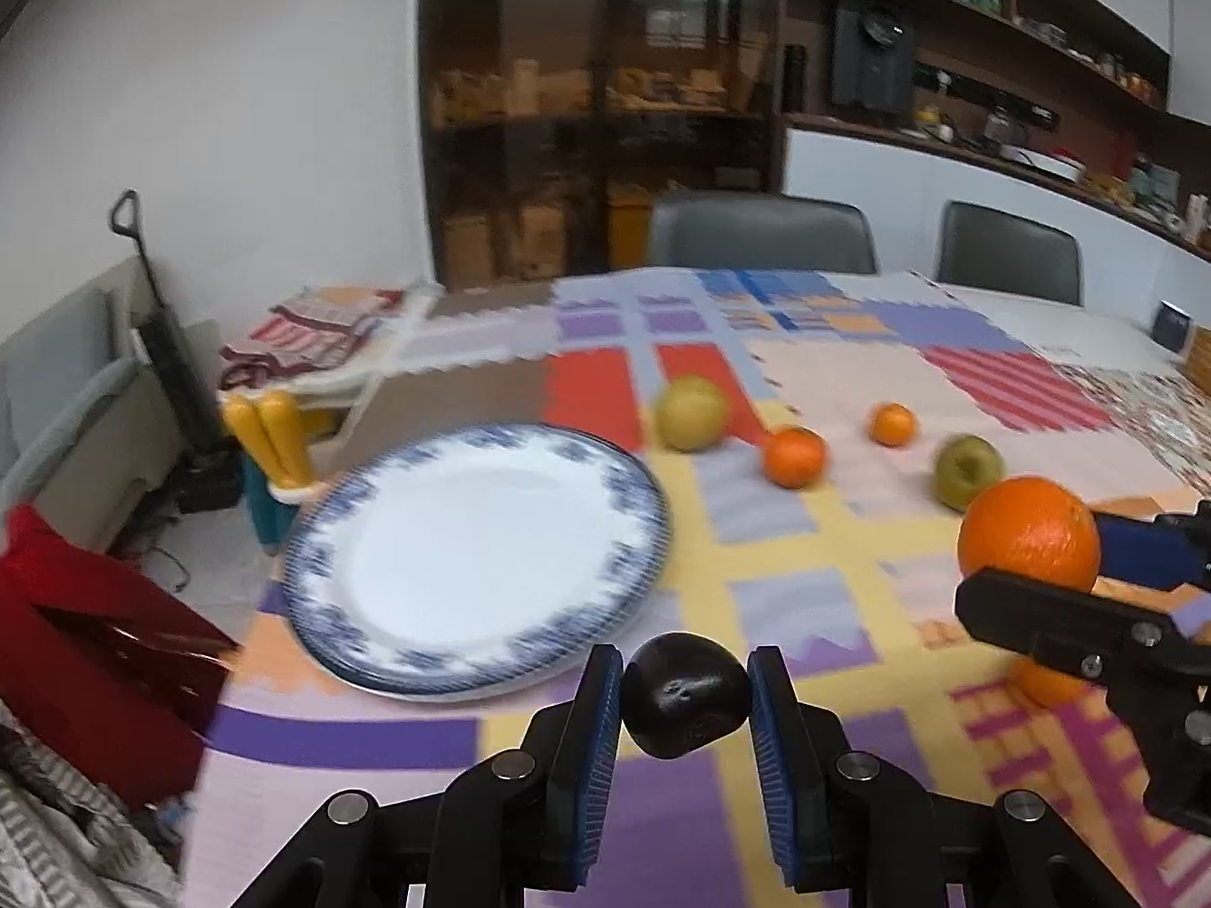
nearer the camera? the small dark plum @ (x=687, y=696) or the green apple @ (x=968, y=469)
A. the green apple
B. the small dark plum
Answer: B
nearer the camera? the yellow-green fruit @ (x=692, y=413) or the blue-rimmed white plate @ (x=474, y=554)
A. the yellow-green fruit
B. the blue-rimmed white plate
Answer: B
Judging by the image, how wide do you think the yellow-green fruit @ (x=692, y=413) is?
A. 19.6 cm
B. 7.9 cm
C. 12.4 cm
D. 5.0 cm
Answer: D
